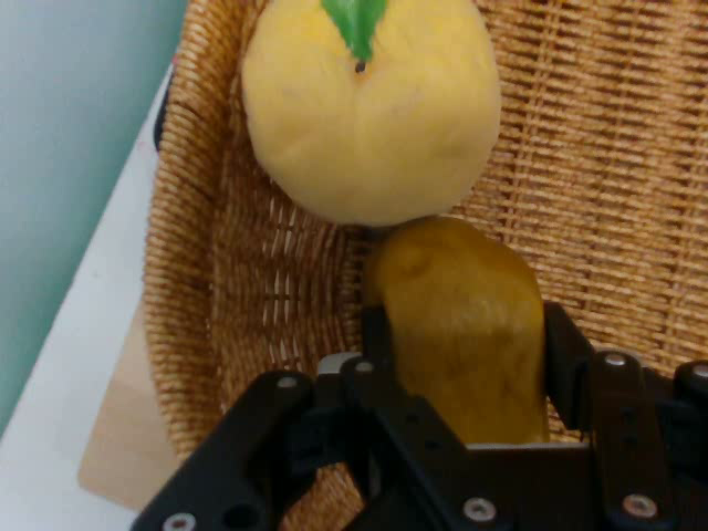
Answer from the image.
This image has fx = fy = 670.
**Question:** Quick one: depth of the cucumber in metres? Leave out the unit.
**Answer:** no cucumber in this image

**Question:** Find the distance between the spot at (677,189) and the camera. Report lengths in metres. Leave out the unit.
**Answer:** 0.233

